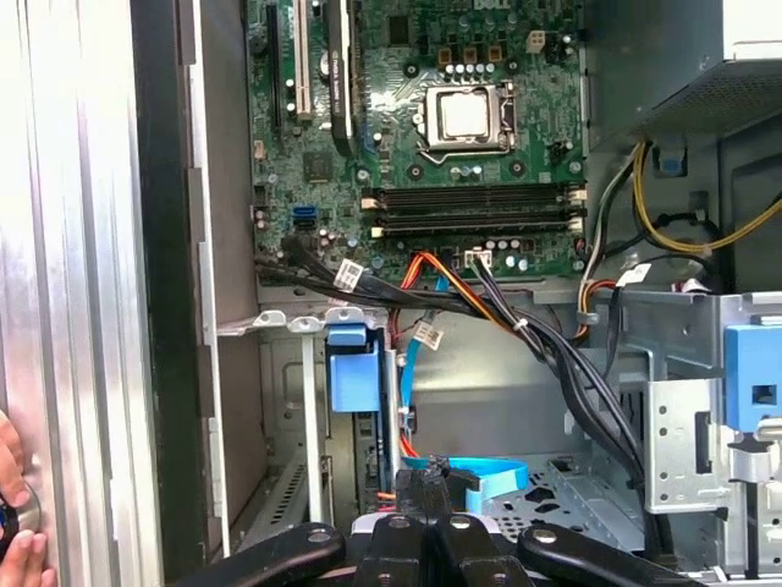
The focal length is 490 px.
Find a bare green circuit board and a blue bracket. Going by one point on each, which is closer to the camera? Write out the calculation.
Bare green circuit board: pixel (468, 67), depth ≈ 35.0 cm
Blue bracket: pixel (753, 347), depth ≈ 20.7 cm
Comparison: 20.7 < 35.0
Answer: blue bracket
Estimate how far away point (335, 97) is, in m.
0.29
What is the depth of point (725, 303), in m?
0.22
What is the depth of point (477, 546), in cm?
10.1
